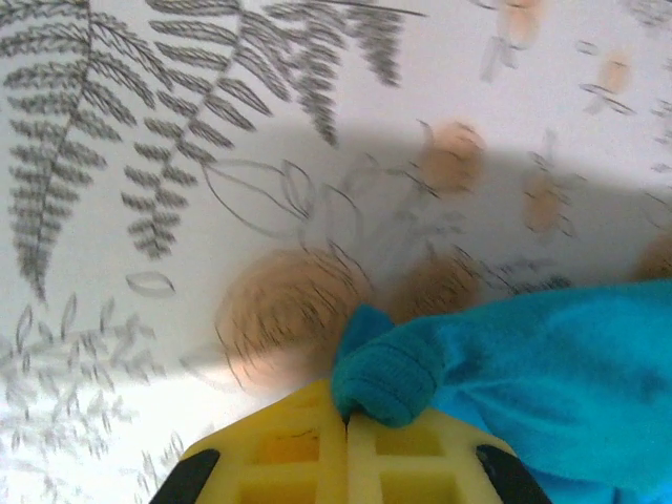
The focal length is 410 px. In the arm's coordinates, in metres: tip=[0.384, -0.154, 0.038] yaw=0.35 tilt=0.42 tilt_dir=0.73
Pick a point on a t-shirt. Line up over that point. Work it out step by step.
T-shirt: at (546, 378)
Spot straight below the gripper: (320, 361)
Error right in the image: about 0.060 m
Error up in the image: about -0.009 m
Image right, in the arm's axes = (cos(yaw), sin(yaw)) = (cos(0.35), sin(0.35)) = (0.939, 0.343)
Image up, in the arm's axes = (-sin(yaw), cos(yaw)) = (-0.343, 0.939)
Move = error right * image right + error up * image up = 0.060 * (0.939, 0.343) + (-0.009) * (-0.343, 0.939) = (0.059, 0.012) m
Goal = tip + move = (0.384, -0.154) + (0.059, 0.012) = (0.443, -0.142) m
Length of the move = sqrt(0.059^2 + 0.012^2) = 0.060 m
Already lined up (within 0.02 m)? 0.060 >= 0.02, so no
